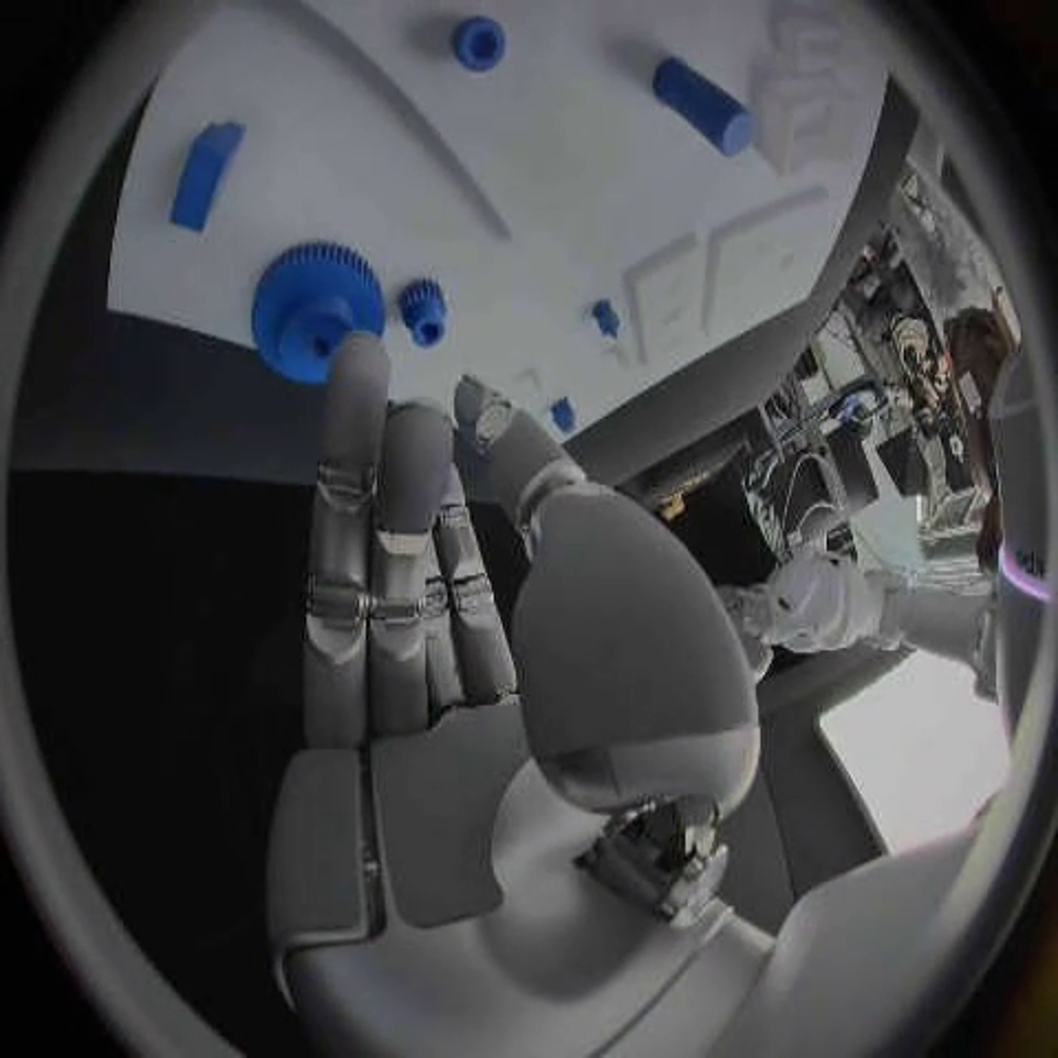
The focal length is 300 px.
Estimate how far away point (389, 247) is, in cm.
9.8
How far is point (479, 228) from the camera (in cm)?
10.6
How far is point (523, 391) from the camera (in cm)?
23.2
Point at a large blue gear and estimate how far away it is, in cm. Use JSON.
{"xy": [316, 311], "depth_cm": 8.9}
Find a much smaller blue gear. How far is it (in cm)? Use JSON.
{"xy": [422, 307], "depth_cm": 11.2}
